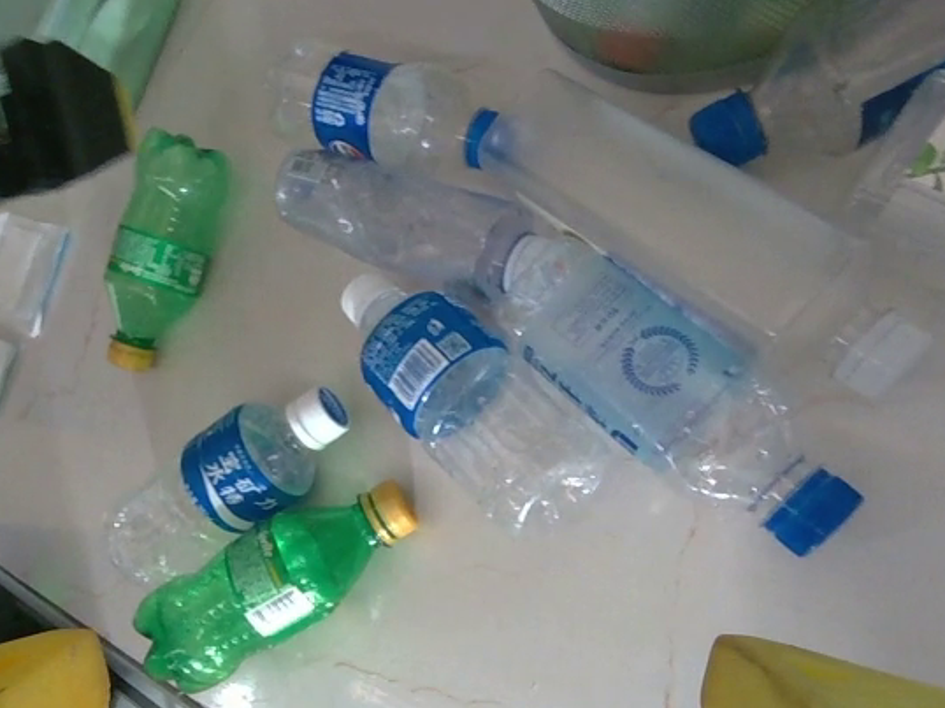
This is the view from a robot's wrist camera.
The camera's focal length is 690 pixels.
Is the gripper to the left or right of the white bottle cap at (315, 415) in the image?
Answer:
Right.
The gripper stays where it is. In which sideways direction in the picture should the green bottle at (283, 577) be moved to line up with it?
Answer:
Right.
If the gripper's fingertips can travel only 60 centimetres, is the yellow cap at (389, 508) out of reach?
Answer:
No.
